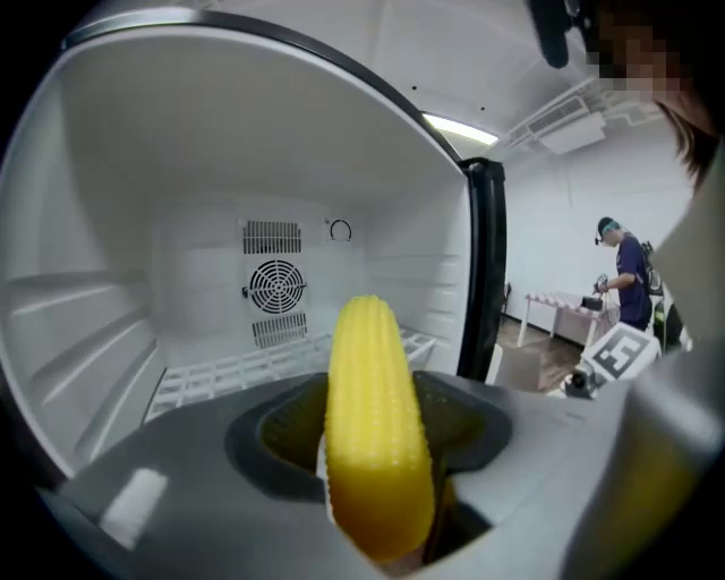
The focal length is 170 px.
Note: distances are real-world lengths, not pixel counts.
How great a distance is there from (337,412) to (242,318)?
0.731 feet

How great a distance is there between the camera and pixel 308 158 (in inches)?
5.88

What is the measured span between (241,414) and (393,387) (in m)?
0.070

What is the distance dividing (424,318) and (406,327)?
0.042 metres

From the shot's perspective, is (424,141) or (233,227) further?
(233,227)

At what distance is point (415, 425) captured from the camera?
70 millimetres

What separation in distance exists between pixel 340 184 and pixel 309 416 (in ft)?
0.846

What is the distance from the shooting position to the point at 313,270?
0.289 meters

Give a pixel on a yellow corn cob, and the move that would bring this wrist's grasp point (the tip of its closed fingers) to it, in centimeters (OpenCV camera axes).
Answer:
[373, 426], offset (-0.5, 1.0, -4.4)

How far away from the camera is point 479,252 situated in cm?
20.7

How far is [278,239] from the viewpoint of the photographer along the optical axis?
9.61 inches

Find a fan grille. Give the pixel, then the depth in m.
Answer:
[272,283], 0.243 m

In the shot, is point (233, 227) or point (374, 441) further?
point (233, 227)

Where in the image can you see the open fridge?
(136, 283)

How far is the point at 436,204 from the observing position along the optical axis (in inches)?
8.90

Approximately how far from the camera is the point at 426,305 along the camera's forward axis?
262mm

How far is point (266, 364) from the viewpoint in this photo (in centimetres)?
19.4

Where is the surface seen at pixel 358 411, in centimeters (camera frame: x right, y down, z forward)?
(-0.4, 6.0, 7.2)

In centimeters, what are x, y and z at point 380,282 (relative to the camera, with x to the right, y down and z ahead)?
(2.7, -1.1, 33.2)
